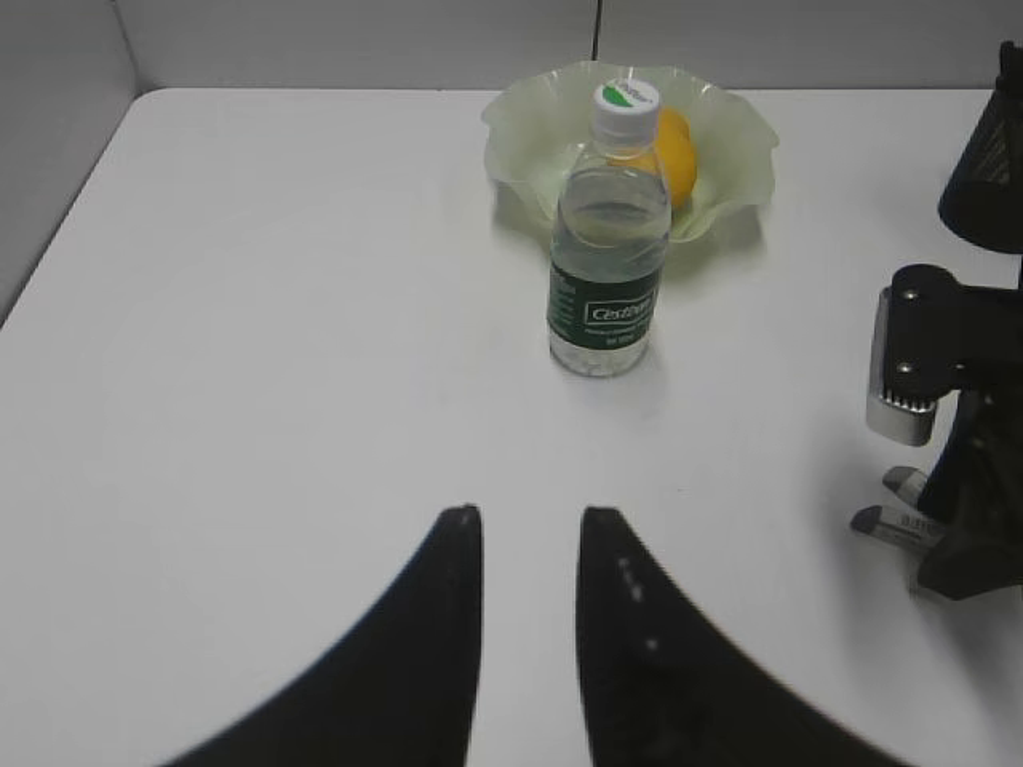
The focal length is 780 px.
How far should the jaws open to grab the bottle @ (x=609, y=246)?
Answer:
2.3 inches
